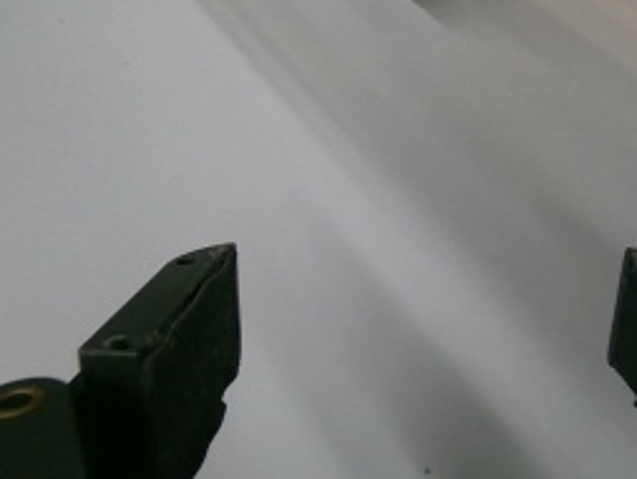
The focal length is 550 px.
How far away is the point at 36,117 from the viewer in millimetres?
228

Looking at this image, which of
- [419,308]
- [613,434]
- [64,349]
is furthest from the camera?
[64,349]

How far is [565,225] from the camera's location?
0.501 ft

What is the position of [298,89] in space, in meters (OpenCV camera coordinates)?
(-0.007, -0.054, 0.200)

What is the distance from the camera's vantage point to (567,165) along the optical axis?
16.0 centimetres

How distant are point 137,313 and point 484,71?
14.9 centimetres

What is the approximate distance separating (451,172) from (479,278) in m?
0.036

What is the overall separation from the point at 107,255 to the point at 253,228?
0.051 m

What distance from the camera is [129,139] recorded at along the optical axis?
0.210m

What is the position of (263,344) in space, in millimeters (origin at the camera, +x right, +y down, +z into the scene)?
(-16, 31, 163)

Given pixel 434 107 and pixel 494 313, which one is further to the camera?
pixel 434 107

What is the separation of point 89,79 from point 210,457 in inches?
6.25

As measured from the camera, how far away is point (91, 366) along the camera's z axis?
68mm

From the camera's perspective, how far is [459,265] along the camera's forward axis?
6.16 inches

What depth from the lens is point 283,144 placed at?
0.191 m

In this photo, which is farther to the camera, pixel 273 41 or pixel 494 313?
pixel 273 41

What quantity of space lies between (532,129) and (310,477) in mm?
122

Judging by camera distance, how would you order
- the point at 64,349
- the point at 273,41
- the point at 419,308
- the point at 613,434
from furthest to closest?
the point at 273,41
the point at 64,349
the point at 419,308
the point at 613,434

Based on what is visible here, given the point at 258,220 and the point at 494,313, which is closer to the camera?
the point at 494,313

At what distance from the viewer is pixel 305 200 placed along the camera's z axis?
17.9cm

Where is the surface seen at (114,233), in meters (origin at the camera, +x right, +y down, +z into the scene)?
(-0.069, -0.002, 0.194)

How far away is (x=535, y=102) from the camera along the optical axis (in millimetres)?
172
